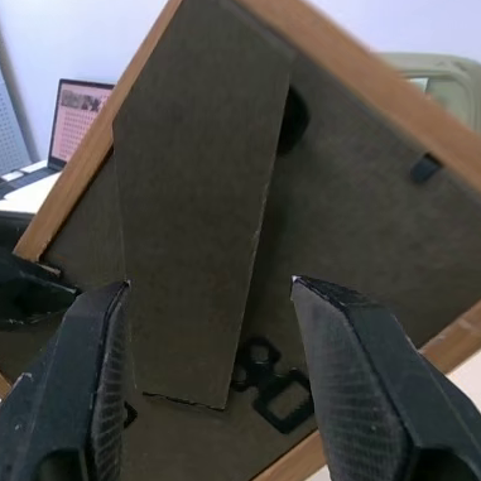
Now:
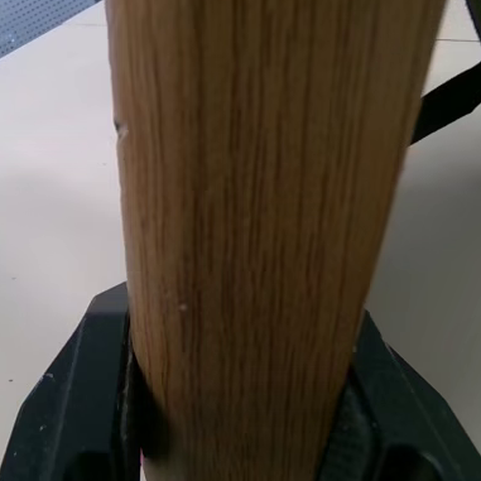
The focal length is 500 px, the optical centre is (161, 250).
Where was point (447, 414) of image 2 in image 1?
on the gripper
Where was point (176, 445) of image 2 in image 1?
on the gripper
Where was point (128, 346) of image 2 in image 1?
on the gripper
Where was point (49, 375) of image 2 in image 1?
on the gripper
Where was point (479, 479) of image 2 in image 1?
on the gripper
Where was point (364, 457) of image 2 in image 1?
on the gripper
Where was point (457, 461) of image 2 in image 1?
on the gripper
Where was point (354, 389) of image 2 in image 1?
on the gripper
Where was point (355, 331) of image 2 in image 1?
on the gripper
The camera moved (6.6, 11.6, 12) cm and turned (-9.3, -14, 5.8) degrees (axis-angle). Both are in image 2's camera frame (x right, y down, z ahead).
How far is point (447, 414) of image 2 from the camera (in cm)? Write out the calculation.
Match in image 1: it moves with the camera, so can't triangulate
Depth by eye ~ 5.9 cm
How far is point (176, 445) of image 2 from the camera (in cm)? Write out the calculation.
Match in image 1: it moves with the camera, so can't triangulate
Depth by eye ~ 7.0 cm
